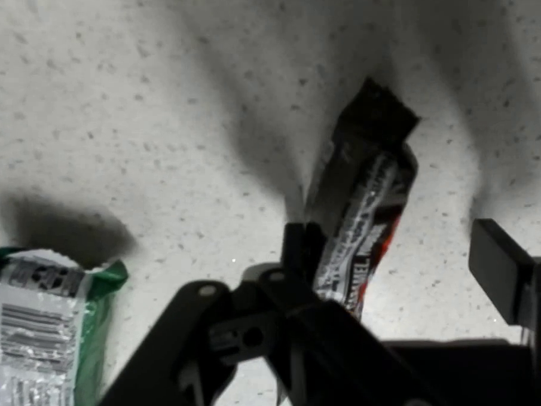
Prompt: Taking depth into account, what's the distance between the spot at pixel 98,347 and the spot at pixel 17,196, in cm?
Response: The segment joining the spot at pixel 98,347 and the spot at pixel 17,196 has a length of 6.5 centimetres.

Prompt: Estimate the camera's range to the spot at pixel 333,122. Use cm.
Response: The depth at the spot at pixel 333,122 is 14.4 centimetres.

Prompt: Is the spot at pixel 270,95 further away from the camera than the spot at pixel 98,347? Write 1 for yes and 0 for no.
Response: 0

